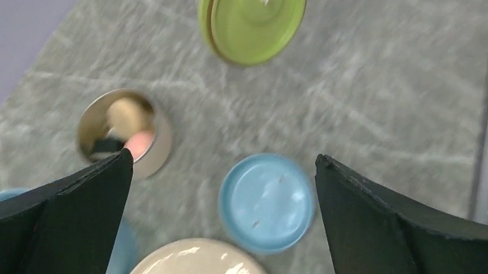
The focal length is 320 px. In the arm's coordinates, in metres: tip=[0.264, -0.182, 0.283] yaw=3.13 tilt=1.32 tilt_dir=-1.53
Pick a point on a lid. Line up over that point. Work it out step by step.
Lid: pixel (266, 207)
Going straight down, the gripper lands at: (276, 228)
Offset right in the image ≈ -0.011 m
Offset up in the image ≈ 0.026 m
Image right, in the arm's axes = (cos(yaw), sin(yaw)) = (cos(3.13), sin(3.13)) = (-1.000, 0.012)
Image up, in the arm's axes = (-sin(yaw), cos(yaw)) = (-0.012, -1.000)
Move = offset right × image right + offset up × image up = -0.011 × (-1.000, 0.012) + 0.026 × (-0.012, -1.000) = (0.011, -0.026) m
Goal = tip + move = (0.264, -0.182) + (0.011, -0.026) = (0.275, -0.208) m
Length of the move = √(0.011² + (-0.026)²) = 0.028 m
Lined up before moving (within 0.02 m)? 0.028 ≥ 0.02, so no
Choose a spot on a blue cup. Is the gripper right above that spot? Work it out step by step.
Blue cup: pixel (122, 262)
Going straight down, the gripper lands at: (276, 228)
Offset right in the image ≈ -0.184 m
Offset up in the image ≈ -0.040 m
Image right, in the arm's axes = (cos(yaw), sin(yaw)) = (cos(3.13), sin(3.13)) = (-1.000, 0.012)
Image up, in the arm's axes = (-sin(yaw), cos(yaw)) = (-0.012, -1.000)
Move = offset right × image right + offset up × image up = -0.184 × (-1.000, 0.012) + (-0.040) × (-0.012, -1.000) = (0.184, 0.038) m
Goal = tip + move = (0.264, -0.182) + (0.184, 0.038) = (0.448, -0.144) m
Length of the move = √(0.184² + 0.038²) = 0.188 m
Lined up (within 0.02 m)? 0.188 ≥ 0.02, so no
